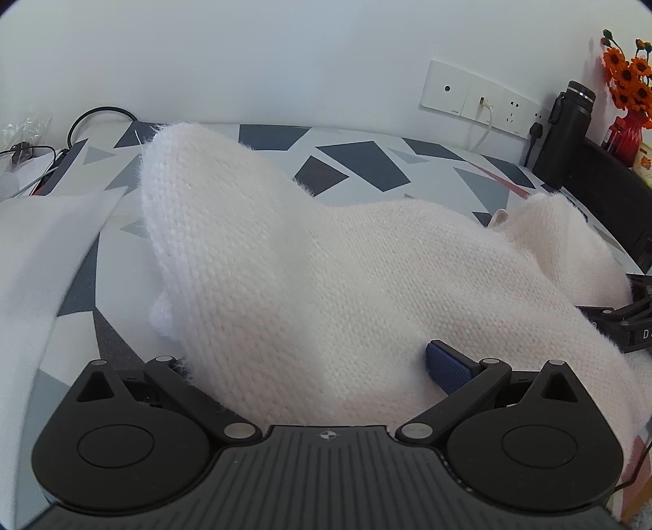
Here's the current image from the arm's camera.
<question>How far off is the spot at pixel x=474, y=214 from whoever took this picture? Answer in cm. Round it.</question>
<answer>31 cm</answer>
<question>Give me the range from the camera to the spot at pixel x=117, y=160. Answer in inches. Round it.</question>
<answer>12 in</answer>
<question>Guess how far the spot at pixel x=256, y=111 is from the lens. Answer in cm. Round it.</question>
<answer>41 cm</answer>
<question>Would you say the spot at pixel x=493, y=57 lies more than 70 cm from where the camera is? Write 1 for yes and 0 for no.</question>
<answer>0</answer>
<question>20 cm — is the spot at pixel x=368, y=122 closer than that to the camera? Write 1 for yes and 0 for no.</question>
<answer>0</answer>
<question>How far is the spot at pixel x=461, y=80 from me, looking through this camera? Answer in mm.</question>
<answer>418 mm</answer>
